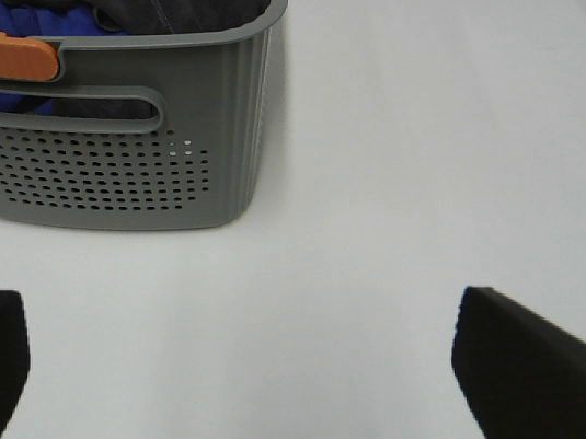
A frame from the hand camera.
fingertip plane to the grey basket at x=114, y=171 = 0.242 metres
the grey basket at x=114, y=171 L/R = left
